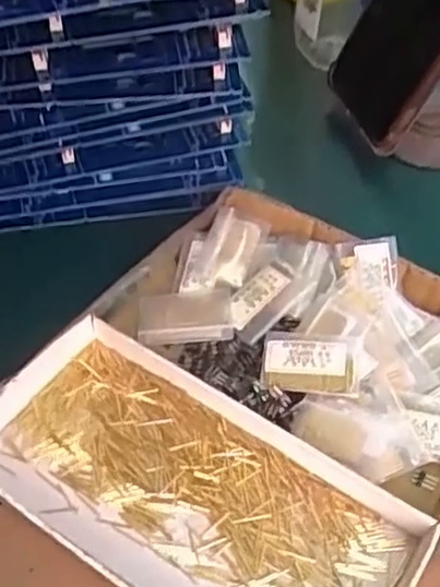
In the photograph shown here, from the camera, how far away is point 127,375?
34.6 cm

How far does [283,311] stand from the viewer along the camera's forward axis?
356mm

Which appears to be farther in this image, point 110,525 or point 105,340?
point 105,340

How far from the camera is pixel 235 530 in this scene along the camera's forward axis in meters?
0.295

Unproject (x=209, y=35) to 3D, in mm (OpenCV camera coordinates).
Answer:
(-5, -129, 385)

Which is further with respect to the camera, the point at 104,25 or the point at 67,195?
the point at 67,195

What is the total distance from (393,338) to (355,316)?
2.2 centimetres

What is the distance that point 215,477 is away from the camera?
1.017 ft

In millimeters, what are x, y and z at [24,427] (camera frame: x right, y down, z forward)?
(-91, 63, 328)

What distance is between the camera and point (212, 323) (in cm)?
35.5

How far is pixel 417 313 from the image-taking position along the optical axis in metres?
0.363

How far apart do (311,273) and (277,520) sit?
0.130 m

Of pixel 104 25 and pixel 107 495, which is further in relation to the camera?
pixel 104 25

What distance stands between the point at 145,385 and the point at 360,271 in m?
0.124

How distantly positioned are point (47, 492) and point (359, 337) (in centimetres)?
16.2

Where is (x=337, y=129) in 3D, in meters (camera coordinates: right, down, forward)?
(0.078, -0.106, 0.490)

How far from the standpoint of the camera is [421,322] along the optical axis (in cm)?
36.0

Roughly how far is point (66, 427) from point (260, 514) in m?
0.099

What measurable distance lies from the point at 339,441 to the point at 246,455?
0.139 ft

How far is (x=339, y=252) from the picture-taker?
14.91 inches

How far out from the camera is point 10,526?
29.9 centimetres

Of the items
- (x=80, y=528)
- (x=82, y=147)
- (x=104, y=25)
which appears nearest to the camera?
(x=80, y=528)

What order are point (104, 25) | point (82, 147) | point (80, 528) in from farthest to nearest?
point (82, 147) > point (104, 25) > point (80, 528)
